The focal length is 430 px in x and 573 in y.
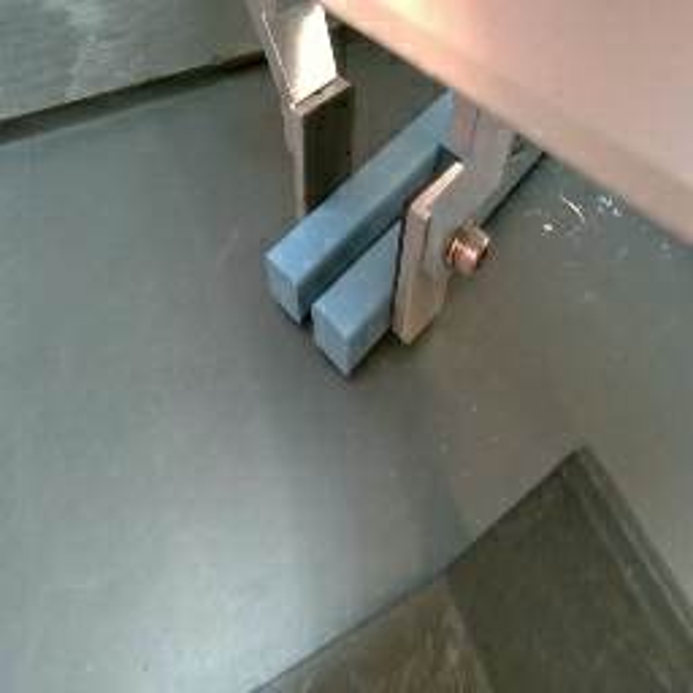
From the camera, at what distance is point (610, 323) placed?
147 millimetres

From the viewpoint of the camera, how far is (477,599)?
0.098 meters

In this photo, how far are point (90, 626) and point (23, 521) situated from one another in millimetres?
34

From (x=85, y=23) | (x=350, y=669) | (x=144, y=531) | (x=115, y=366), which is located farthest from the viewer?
(x=85, y=23)

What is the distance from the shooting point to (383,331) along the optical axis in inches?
5.33

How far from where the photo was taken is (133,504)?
4.77 inches

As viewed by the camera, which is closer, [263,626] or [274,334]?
[263,626]

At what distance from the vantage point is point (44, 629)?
0.107 meters

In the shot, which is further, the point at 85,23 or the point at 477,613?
the point at 85,23

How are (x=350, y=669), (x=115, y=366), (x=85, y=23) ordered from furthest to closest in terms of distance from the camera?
(x=85, y=23) → (x=115, y=366) → (x=350, y=669)

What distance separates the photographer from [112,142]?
7.84 inches

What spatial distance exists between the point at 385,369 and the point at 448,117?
0.083m

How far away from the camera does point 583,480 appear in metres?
0.085

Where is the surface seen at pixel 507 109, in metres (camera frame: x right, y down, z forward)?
(0.025, -0.027, 0.062)

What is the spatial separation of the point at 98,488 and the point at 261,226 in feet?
0.302

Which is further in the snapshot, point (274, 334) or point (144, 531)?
point (274, 334)

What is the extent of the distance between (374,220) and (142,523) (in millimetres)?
101

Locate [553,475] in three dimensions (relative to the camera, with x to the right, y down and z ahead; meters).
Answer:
(0.046, 0.020, 0.090)

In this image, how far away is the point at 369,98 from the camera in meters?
0.211

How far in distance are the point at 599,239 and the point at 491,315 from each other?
5.7cm

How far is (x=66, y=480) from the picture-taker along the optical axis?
12.5 cm

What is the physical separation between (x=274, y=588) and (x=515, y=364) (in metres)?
0.092

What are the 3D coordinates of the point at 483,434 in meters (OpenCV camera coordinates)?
(0.044, 0.020, 0.129)
